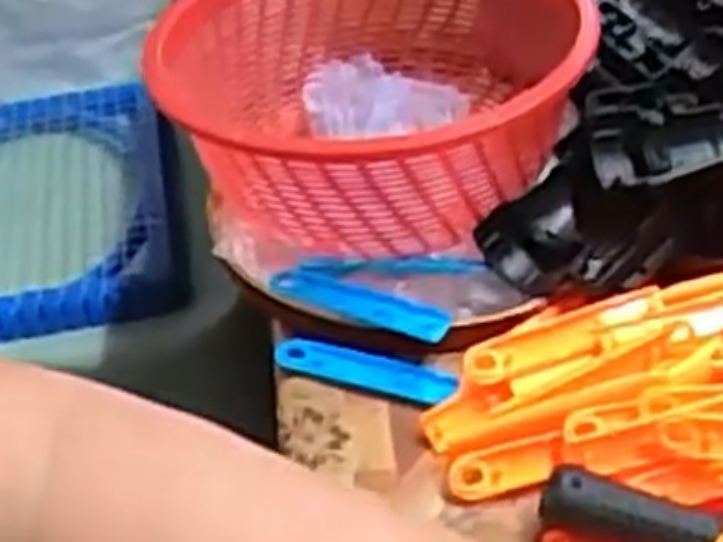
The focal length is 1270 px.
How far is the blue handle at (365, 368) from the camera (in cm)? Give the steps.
Edges: (274, 348), (454, 393)
Real size ≈ 6.8 cm
Apparent size = sqrt((454 - 274)^2 + (393 - 348)^2) = 186 px
Depth = focal length * real size / apparent size = 1270 * 6.8 / 186 = 46.4 cm
